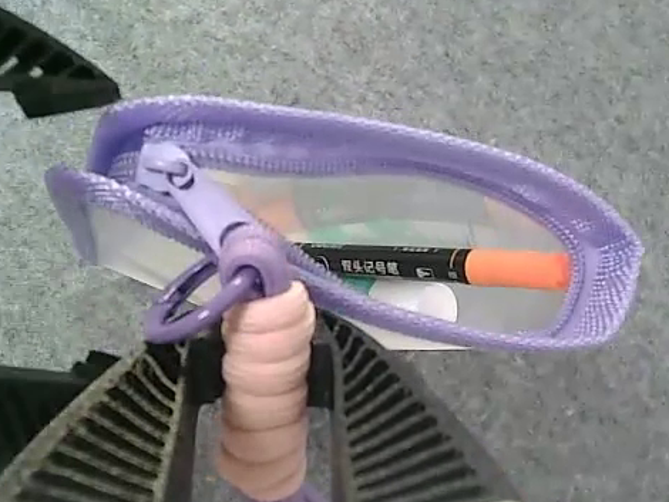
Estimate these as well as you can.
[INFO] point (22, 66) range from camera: 13.3 centimeters
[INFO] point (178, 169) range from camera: 13.4 centimeters
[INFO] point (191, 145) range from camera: 14.5 centimeters
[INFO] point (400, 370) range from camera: 11.2 centimeters
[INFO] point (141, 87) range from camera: 38.0 centimeters
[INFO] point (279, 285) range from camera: 12.1 centimeters
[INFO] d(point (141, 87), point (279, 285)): 29.9 centimeters
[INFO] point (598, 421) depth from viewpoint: 35.2 centimeters
